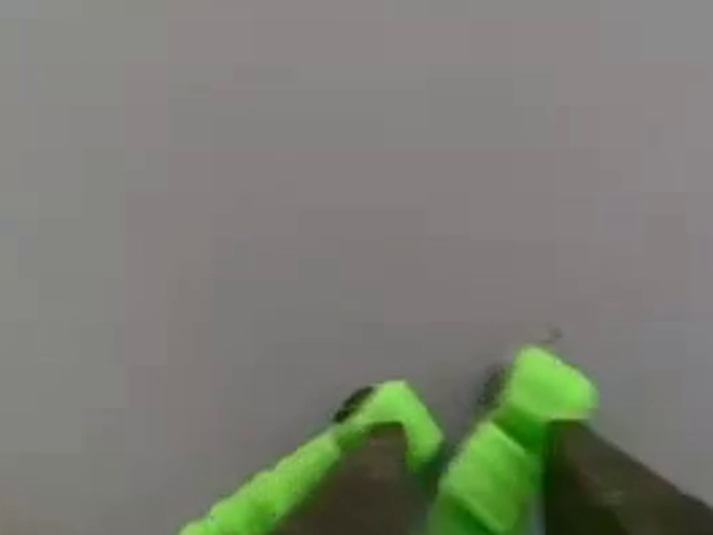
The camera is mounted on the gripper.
**Question:** What's the range from the camera to the small green trinket @ (479, 482)? (Unit: meters)
**Answer:** approx. 0.101 m

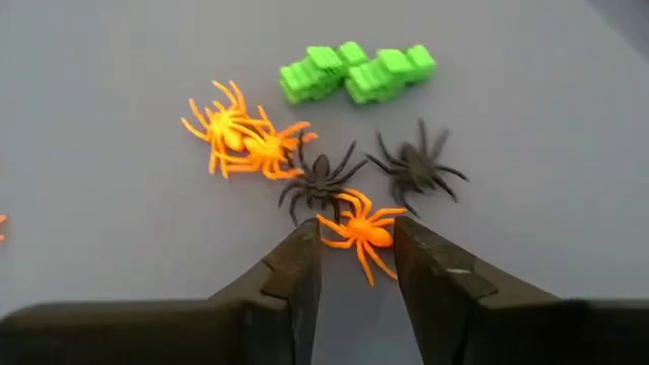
**Question:** What's the range from the camera to the orange spider @ (357, 228)? (Unit: meters)
**Answer:** approx. 0.112 m

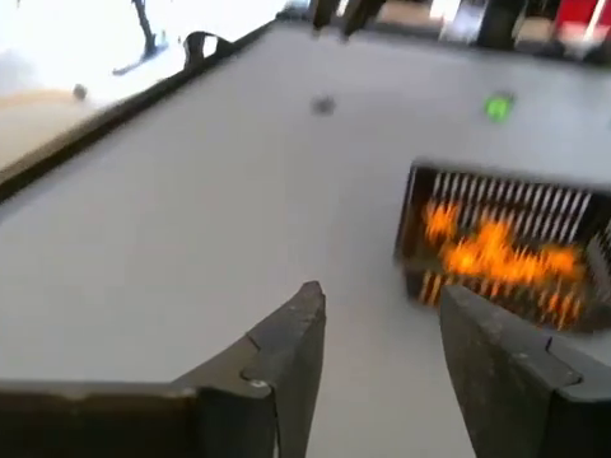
**Question:** What's the range from the camera to the spot at pixel (269, 26)? (Unit: meters)
**Answer:** approx. 0.714 m

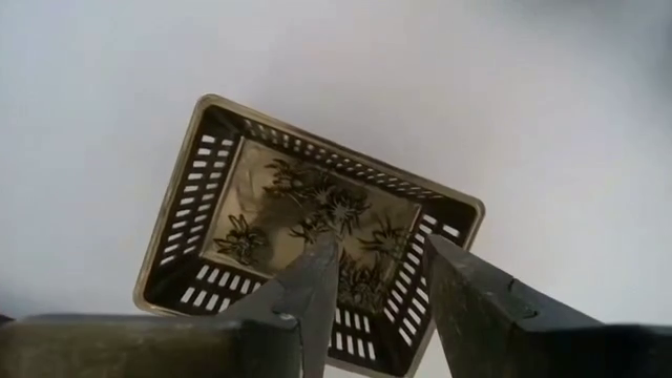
**Question:** What's the range from the camera to the tray @ (200, 180)? (Unit: meters)
**Answer:** approx. 0.181 m

